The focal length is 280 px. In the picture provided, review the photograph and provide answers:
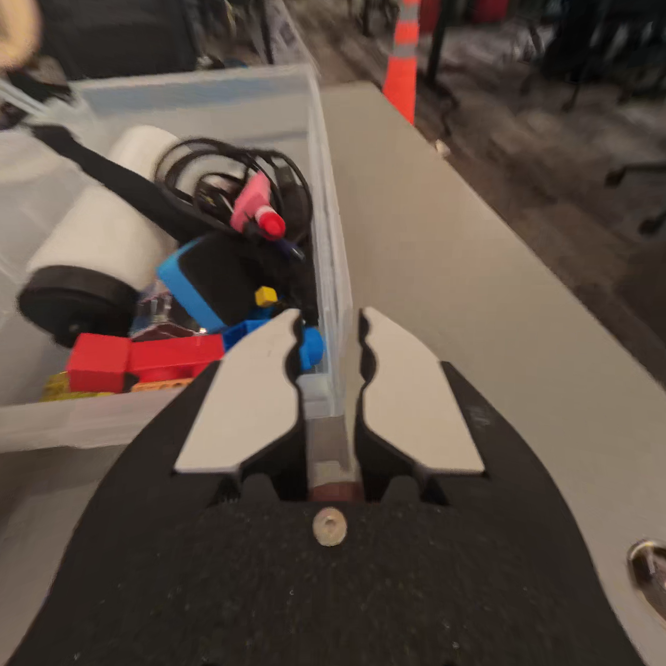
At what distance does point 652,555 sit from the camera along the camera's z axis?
0.440 feet

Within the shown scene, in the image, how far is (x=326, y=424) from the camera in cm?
17.6

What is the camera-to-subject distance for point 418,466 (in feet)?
0.206

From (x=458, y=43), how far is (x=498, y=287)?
412.4 centimetres

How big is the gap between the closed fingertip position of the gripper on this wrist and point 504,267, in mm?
185

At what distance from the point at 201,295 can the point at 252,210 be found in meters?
0.071

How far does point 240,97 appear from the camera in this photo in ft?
0.966

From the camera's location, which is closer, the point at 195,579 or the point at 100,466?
the point at 195,579

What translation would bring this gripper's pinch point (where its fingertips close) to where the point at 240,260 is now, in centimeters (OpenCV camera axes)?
(-6.0, -3.8, 4.1)

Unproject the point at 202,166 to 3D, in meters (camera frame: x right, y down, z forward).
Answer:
(-0.123, -0.157, 0.264)

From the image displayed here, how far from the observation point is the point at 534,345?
200mm

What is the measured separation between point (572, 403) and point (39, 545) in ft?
1.032

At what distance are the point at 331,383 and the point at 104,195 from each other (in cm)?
20.0

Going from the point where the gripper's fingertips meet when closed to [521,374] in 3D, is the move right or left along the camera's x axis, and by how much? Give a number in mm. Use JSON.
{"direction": "right", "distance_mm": 127}

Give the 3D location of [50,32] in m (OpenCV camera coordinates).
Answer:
(-1.136, -1.207, 1.122)

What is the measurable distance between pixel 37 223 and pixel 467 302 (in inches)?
13.56

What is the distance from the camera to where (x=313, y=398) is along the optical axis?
0.444 ft

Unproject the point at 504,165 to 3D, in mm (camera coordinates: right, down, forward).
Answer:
(967, -945, 1575)

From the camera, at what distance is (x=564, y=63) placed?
2.136m

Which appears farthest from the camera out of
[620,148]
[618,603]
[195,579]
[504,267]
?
[620,148]

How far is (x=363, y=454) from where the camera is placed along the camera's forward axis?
7.5 cm

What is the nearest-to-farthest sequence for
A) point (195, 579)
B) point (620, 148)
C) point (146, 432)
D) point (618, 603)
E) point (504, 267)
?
1. point (195, 579)
2. point (146, 432)
3. point (618, 603)
4. point (504, 267)
5. point (620, 148)

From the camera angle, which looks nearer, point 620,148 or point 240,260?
point 240,260

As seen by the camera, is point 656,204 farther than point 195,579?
Yes

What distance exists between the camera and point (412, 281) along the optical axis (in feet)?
0.784

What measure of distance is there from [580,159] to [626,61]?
1.716 metres

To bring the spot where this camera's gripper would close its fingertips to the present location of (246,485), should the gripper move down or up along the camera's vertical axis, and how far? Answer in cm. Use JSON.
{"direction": "down", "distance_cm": 4.2}
